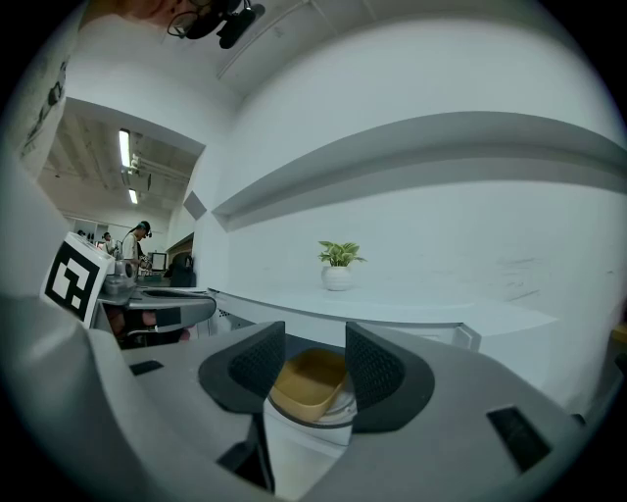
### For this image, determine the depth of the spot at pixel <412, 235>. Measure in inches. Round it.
17 inches

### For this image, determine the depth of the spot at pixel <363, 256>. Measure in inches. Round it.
20 inches

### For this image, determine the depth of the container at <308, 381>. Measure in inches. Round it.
9 inches

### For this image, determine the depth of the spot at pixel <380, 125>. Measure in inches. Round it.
14 inches

